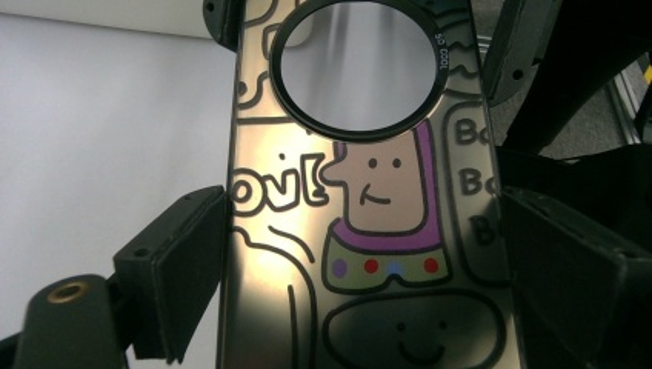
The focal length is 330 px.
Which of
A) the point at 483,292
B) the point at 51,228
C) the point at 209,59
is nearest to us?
the point at 483,292

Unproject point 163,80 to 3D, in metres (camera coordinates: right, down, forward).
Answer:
(-0.116, -0.075, 0.240)

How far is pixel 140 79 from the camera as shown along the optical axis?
9.42 inches

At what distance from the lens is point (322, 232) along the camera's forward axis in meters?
0.083

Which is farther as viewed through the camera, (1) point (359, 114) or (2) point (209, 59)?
(2) point (209, 59)

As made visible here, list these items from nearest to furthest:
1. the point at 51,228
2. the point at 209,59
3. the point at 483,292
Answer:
1. the point at 483,292
2. the point at 51,228
3. the point at 209,59

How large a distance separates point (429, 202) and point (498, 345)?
0.036 meters

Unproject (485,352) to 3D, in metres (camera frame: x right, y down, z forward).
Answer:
(0.036, 0.038, 0.074)

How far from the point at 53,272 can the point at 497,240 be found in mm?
216

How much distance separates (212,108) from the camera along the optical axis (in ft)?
0.761

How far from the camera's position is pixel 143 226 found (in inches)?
7.59

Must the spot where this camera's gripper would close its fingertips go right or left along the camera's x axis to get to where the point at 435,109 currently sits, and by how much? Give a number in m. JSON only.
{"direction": "right", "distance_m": 0.020}

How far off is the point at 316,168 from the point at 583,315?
63 mm

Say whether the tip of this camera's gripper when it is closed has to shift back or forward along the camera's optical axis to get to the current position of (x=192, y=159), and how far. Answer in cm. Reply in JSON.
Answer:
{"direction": "forward", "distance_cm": 10.1}

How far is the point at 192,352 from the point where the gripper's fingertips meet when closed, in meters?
0.122

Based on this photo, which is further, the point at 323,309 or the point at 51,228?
the point at 51,228

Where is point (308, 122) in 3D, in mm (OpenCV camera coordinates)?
(-4, -17, 90)

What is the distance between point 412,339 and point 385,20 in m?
0.088

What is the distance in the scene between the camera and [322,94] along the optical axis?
0.093 meters

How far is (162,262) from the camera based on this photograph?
5.6cm

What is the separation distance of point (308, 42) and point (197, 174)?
5.47 inches

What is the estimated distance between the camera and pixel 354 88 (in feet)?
0.307

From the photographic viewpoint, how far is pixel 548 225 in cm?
6.9

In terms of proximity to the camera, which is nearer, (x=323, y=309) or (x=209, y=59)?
(x=323, y=309)

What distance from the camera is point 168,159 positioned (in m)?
0.213

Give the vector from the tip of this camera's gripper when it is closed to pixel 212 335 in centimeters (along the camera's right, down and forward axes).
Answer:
(-6.8, 7.1, 5.7)

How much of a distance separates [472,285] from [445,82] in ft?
0.178
